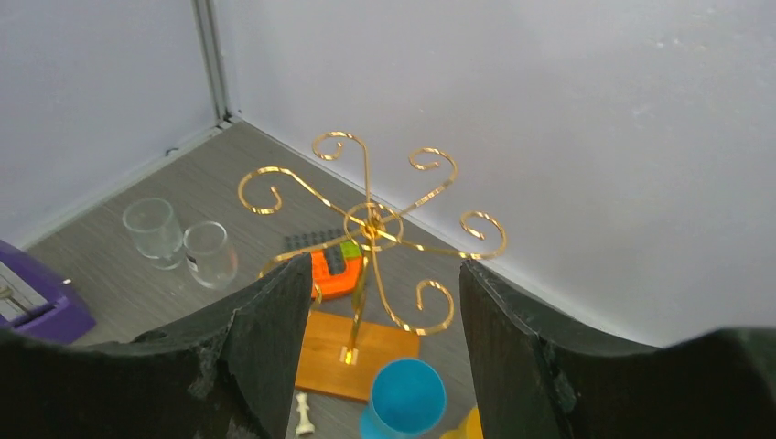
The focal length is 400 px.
you're the gripper. is the cup located at (408, 398) less than 20 cm from your fingertips? (Y/N)
N

